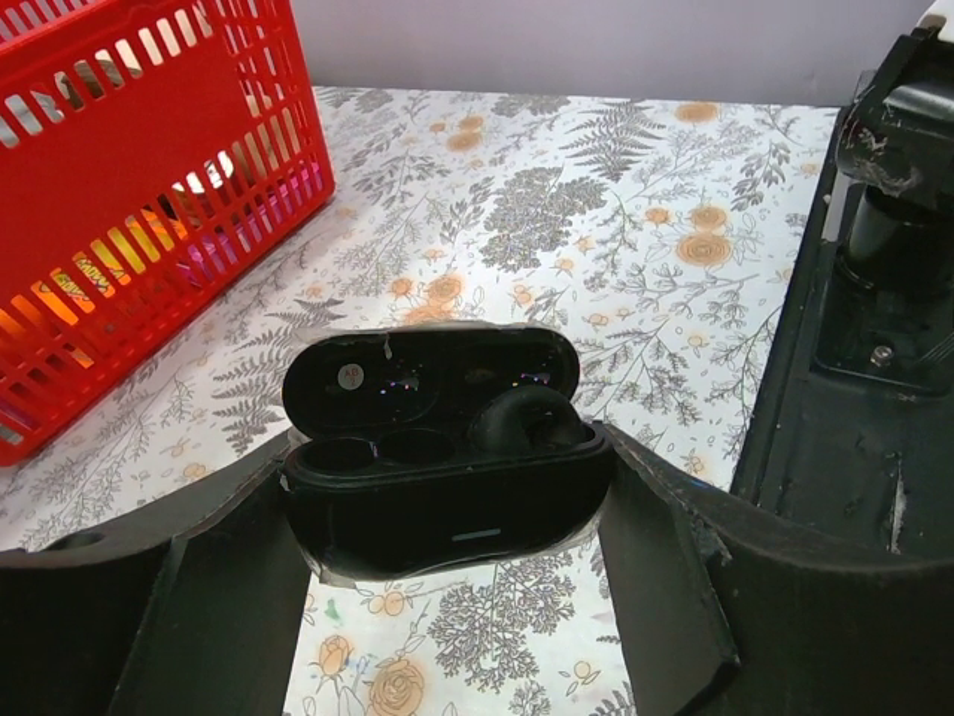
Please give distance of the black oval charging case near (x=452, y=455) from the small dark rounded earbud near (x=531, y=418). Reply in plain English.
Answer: Estimated: 0.7 inches.
